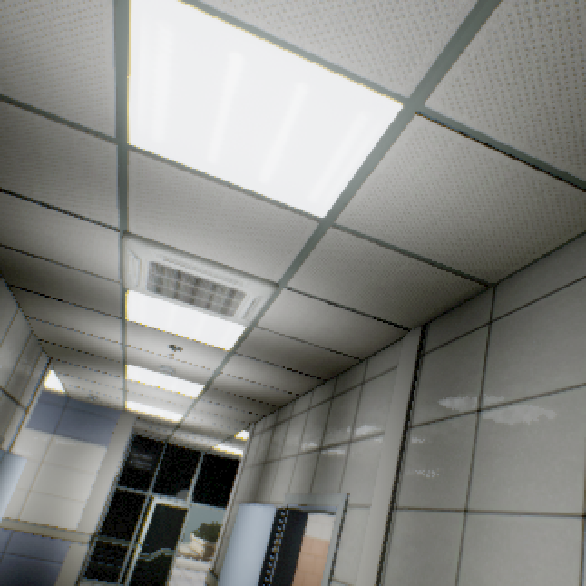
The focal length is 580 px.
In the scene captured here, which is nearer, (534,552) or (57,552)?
(534,552)

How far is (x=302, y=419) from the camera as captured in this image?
21.1 feet

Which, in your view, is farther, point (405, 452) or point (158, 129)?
point (405, 452)

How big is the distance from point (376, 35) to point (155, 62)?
34.1 inches

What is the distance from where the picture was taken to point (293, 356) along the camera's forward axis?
17.5 feet

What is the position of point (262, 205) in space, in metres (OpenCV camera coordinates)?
(-0.13, -0.44, 2.96)

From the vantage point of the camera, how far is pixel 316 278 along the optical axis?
3.60m

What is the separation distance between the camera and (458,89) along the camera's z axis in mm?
1880

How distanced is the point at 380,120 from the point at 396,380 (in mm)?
2269

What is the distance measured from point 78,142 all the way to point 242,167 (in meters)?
0.80

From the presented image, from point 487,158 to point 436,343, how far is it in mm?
1696

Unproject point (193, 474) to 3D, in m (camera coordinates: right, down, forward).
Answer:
(-2.31, 4.45, 14.76)

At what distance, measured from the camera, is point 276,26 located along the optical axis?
188 centimetres

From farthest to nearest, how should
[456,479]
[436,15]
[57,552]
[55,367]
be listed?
1. [57,552]
2. [55,367]
3. [456,479]
4. [436,15]

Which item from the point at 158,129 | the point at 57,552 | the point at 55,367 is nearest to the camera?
the point at 158,129

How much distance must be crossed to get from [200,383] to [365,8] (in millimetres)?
6223

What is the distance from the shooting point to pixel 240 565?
245 inches

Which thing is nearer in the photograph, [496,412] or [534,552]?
[534,552]

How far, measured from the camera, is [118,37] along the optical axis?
7.12 feet

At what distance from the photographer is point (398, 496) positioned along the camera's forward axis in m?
3.43

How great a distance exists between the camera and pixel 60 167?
318 cm

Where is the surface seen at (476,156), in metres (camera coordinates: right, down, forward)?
(0.71, -0.53, 2.15)

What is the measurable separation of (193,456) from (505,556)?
526 inches
